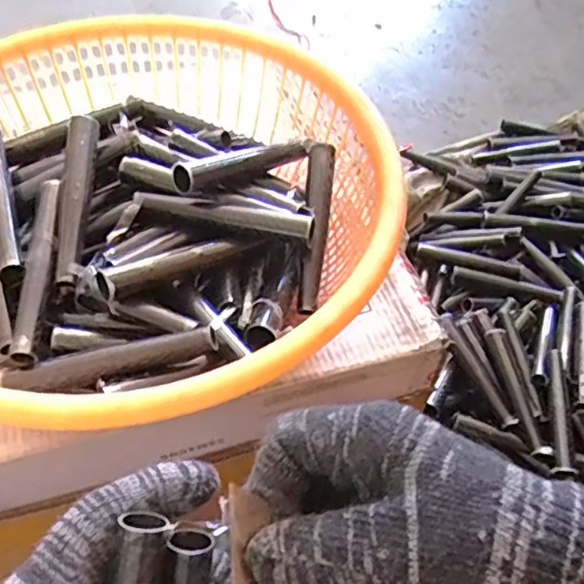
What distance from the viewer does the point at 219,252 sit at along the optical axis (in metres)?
0.485

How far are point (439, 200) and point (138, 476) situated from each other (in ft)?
2.766

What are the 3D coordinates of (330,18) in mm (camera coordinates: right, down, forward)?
(81, -579, 1327)

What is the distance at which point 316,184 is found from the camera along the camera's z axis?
52.7 cm

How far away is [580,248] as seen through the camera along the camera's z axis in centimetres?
90.3

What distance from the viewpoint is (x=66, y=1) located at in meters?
1.318

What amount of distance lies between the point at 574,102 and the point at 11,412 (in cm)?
122.4

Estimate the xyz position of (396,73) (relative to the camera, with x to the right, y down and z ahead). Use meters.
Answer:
(0.205, -0.427, 1.226)

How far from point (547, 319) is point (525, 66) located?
0.645 metres

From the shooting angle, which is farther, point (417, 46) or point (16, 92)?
point (417, 46)

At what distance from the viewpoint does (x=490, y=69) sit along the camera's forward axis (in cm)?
124.3

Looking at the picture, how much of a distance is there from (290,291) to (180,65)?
0.860 feet

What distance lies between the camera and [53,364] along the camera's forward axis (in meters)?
0.425

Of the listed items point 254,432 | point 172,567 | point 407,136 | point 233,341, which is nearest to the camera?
point 172,567

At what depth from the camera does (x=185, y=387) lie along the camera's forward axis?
35.8cm

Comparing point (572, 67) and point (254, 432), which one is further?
point (572, 67)

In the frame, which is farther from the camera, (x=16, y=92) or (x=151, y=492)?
(x=16, y=92)

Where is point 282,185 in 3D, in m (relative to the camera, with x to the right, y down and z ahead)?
(-0.008, -0.092, 0.545)

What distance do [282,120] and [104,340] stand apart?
267 mm

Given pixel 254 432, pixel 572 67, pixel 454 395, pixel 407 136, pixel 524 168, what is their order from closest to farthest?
pixel 254 432, pixel 454 395, pixel 524 168, pixel 407 136, pixel 572 67

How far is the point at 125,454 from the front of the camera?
0.520 meters

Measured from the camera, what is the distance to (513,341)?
775mm

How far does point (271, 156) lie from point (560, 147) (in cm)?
69.0
